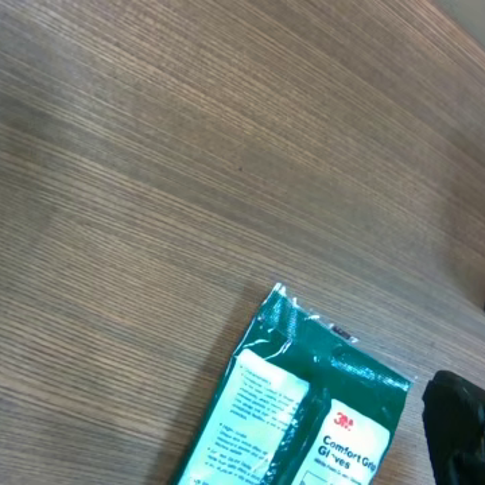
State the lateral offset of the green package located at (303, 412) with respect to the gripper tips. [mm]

right: 65

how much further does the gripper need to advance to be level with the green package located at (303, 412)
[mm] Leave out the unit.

130

